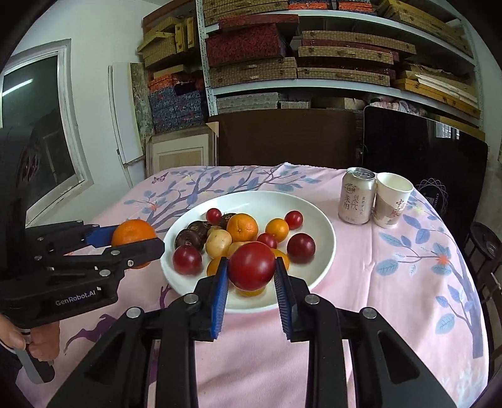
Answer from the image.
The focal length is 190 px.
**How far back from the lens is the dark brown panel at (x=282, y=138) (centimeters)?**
102.6 cm from the camera.

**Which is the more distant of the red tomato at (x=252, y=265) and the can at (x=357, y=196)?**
The can sits farther back.

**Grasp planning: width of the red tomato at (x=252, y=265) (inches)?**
I'd say 1.1 in.

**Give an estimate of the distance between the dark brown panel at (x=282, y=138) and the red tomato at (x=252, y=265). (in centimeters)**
roughly 103.7 cm

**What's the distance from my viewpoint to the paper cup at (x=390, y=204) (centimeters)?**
25.8 cm or so.

